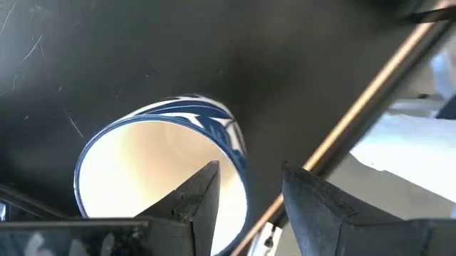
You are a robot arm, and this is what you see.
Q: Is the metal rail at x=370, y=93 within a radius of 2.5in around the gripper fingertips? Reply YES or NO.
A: NO
